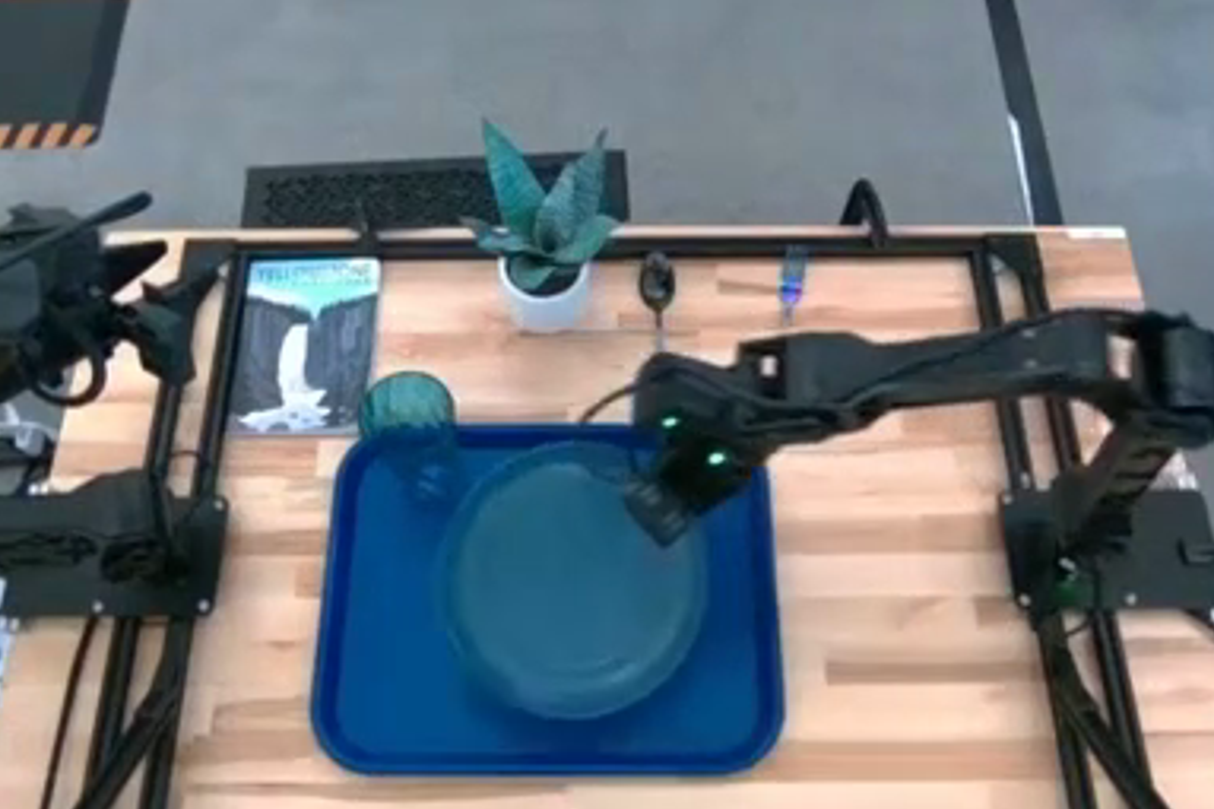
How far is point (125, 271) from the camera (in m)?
0.777
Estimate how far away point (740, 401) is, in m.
0.768
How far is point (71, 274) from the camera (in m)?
0.670
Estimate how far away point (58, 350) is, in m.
0.683
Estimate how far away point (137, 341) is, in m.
0.694
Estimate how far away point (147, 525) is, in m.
0.902
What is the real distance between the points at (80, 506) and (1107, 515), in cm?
90.0
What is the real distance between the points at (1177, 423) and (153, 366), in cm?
69.0
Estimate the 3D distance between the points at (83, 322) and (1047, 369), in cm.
65.3
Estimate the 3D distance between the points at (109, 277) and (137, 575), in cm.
31.8
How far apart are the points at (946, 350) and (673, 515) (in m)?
0.260
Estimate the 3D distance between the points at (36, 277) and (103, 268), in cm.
8.9
